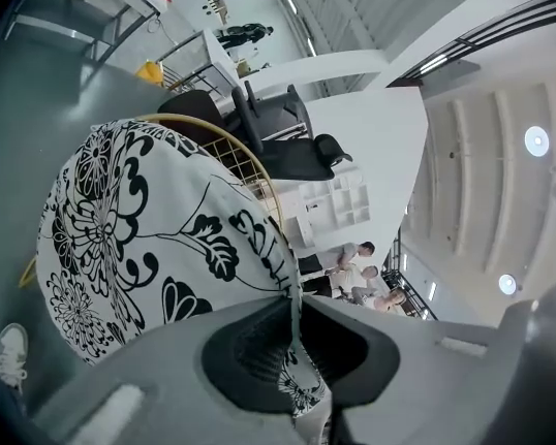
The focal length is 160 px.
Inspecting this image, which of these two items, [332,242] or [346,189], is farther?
[332,242]

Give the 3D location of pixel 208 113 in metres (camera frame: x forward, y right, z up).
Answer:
(0.712, -0.387, 0.588)

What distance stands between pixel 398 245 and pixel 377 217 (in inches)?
131.25

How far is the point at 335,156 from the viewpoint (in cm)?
71.5

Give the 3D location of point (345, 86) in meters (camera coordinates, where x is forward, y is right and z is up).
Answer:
(2.776, 1.539, 3.264)

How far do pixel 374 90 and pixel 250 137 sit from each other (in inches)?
119.25

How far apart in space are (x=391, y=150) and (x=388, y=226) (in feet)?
4.94

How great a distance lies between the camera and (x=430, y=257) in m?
4.94

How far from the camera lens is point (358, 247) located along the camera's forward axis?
2.04 m

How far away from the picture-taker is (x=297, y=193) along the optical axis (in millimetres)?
2147

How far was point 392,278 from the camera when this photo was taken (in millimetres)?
5214

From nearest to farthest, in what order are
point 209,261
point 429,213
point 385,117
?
point 209,261
point 385,117
point 429,213

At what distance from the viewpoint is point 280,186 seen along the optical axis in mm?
2637

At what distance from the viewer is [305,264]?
2.04 meters

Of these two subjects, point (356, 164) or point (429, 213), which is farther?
point (429, 213)

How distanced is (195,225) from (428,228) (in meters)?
8.11

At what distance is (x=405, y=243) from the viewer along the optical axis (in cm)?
599.8

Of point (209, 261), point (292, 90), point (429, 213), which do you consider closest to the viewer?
point (209, 261)

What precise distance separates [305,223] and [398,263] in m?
5.40

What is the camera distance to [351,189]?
8.057ft

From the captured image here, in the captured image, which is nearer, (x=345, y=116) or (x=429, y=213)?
(x=345, y=116)

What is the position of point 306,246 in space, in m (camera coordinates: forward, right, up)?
(2.466, 0.456, -0.386)

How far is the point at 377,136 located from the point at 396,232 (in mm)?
2007
